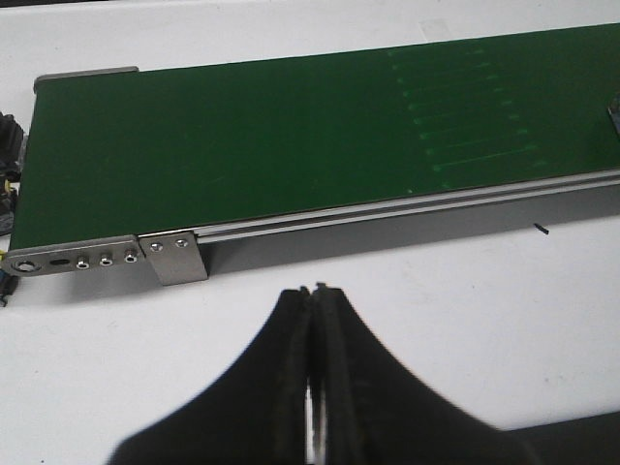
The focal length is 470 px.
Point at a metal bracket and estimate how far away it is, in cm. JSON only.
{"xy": [172, 254], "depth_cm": 31.9}
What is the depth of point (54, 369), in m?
0.322
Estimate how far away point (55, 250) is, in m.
0.290
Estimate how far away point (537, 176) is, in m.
0.331
